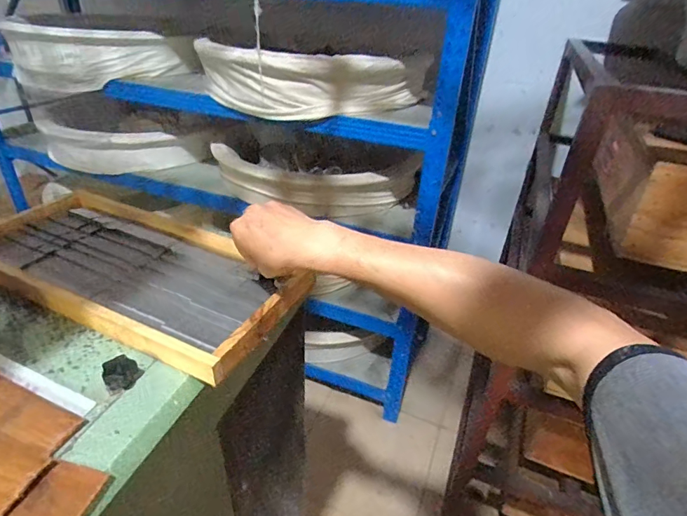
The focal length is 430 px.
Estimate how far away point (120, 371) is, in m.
0.41
